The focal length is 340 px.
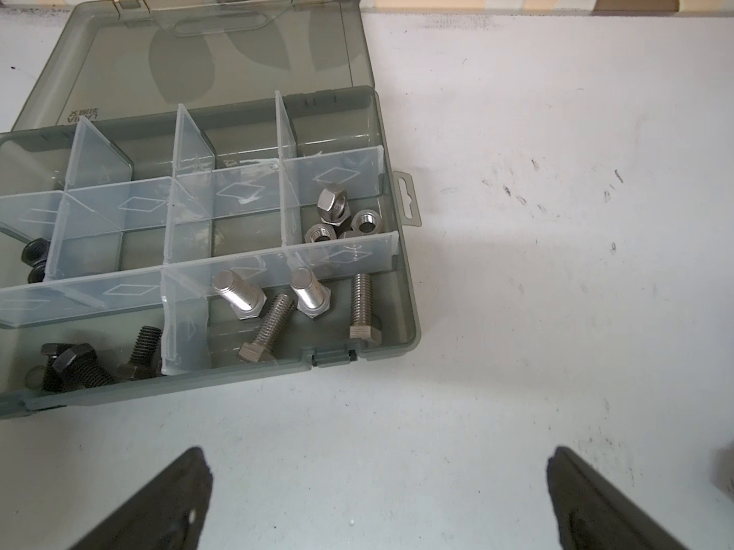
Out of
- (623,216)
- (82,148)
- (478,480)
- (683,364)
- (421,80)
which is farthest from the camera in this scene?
(421,80)

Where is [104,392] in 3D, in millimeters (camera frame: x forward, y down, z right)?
(202, 64, -153)

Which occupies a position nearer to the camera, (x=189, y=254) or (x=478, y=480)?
(x=478, y=480)

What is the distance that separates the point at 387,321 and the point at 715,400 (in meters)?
0.226

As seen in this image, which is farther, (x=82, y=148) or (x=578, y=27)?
(x=578, y=27)

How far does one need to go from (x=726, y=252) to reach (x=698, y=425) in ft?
0.444

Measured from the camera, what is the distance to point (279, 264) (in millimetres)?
228

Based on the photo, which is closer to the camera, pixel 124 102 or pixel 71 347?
pixel 71 347

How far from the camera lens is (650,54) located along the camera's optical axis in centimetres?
35.0

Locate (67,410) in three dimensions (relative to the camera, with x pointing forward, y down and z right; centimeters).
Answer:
(24.0, 8.8, -20.7)

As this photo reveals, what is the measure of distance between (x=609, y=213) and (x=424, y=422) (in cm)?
22.2

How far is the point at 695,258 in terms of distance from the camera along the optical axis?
26.4cm

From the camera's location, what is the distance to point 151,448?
0.229 metres

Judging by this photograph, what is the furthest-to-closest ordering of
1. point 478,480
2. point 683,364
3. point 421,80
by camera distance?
1. point 421,80
2. point 683,364
3. point 478,480

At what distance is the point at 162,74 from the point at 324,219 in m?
0.255

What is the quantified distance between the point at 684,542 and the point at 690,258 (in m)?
0.185

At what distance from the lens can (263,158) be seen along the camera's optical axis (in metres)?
0.314

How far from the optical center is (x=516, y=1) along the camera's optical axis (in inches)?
15.53

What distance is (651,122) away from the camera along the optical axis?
31.6cm

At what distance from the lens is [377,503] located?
0.212 metres

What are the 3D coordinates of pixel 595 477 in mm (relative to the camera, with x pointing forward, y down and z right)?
(81, 46, 55)

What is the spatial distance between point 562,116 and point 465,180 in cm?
12.0

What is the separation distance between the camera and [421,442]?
22.4cm
